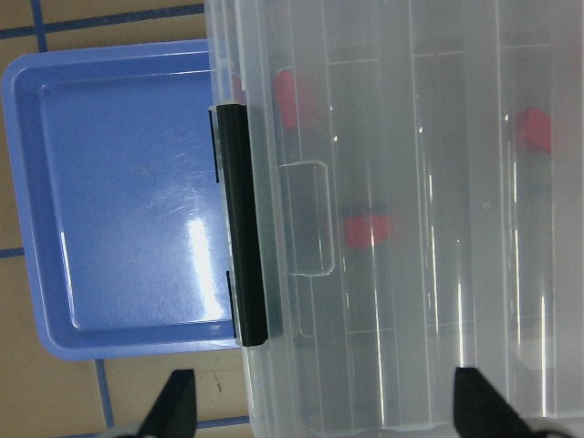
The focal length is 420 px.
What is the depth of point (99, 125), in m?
0.47
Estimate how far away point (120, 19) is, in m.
0.46
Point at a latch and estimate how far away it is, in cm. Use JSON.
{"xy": [243, 229], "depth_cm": 30.6}
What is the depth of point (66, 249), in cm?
47.9
